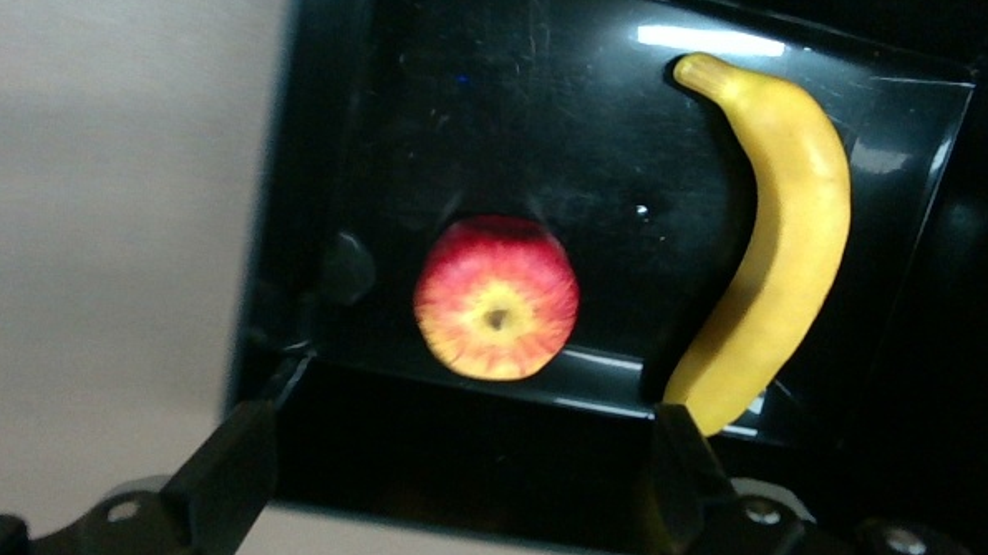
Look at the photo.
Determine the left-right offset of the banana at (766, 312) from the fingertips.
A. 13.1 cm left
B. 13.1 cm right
B
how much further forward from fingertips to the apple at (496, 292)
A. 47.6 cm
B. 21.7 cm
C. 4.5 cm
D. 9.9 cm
D
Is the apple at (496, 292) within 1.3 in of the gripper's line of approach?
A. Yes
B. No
A
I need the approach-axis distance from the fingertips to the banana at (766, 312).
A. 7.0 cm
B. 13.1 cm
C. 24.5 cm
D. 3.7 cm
B
